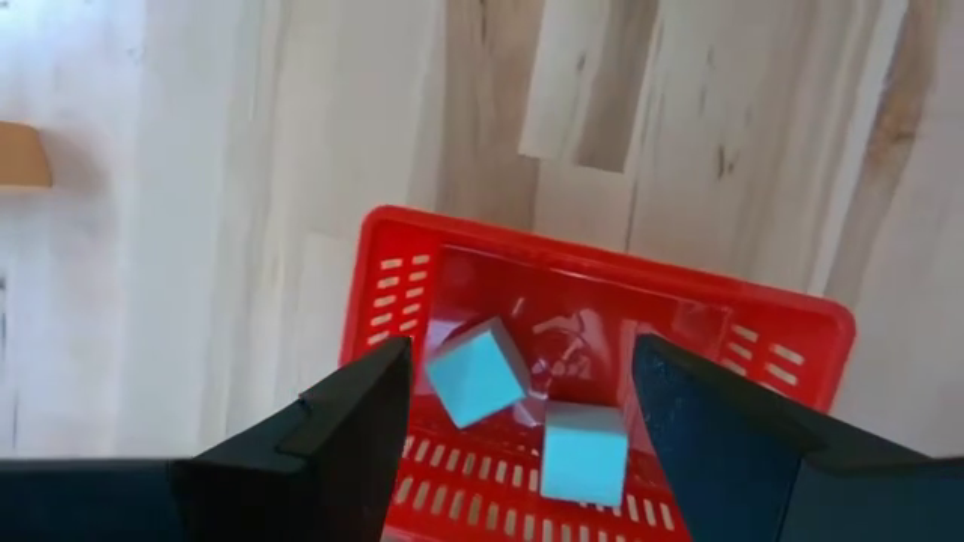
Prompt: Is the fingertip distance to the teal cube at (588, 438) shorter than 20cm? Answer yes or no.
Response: Yes.

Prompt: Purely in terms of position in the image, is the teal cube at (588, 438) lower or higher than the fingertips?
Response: Lower.

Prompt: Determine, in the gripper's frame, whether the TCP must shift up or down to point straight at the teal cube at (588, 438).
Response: Down.

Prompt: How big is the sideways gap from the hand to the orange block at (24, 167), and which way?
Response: Left: 22.7cm.

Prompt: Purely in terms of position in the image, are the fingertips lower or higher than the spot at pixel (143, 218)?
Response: Lower.

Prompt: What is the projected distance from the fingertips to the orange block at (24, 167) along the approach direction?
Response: Around 13.3cm.

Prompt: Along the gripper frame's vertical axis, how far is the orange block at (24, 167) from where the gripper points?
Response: Up: 2.6cm.

